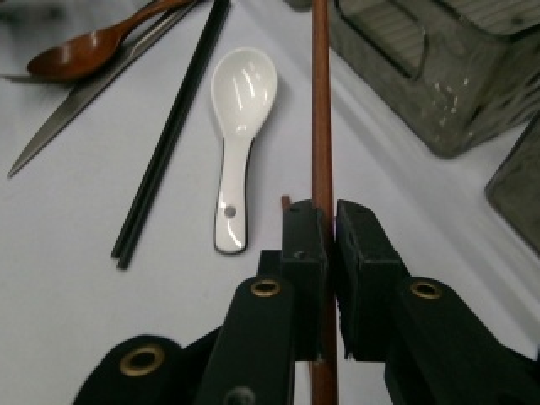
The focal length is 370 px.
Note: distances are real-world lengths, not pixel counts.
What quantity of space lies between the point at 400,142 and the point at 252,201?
92 millimetres

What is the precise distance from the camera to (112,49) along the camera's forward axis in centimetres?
27.2

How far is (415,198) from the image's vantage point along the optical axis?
0.616ft

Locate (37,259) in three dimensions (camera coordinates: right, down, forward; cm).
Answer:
(-12.3, 3.0, 20.0)

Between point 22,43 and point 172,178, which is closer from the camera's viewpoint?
point 172,178

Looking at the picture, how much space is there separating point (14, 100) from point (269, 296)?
294 millimetres

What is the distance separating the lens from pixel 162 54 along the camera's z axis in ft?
0.93

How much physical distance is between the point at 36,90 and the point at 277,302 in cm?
29.3

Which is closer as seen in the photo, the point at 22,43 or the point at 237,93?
the point at 237,93

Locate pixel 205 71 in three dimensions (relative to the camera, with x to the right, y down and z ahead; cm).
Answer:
(-4.6, -9.4, 26.6)

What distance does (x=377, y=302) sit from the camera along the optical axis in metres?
0.07

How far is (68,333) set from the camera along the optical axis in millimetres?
175

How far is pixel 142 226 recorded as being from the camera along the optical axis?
0.20 m

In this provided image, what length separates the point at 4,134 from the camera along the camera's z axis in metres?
0.26

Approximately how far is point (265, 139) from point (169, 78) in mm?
96

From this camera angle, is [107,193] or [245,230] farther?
[107,193]

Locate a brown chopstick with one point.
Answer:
(319, 102)

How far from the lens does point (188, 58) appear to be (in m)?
0.28
